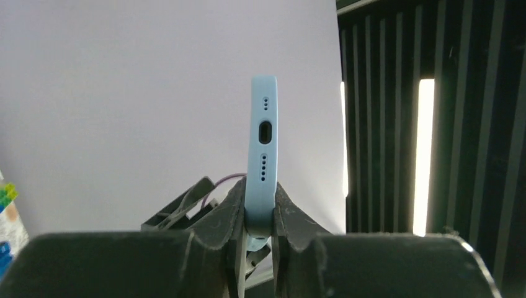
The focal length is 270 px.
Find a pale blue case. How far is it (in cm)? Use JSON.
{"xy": [262, 173], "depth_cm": 11.5}
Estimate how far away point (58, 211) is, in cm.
66.7
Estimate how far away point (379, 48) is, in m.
2.212
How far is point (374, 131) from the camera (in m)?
2.381
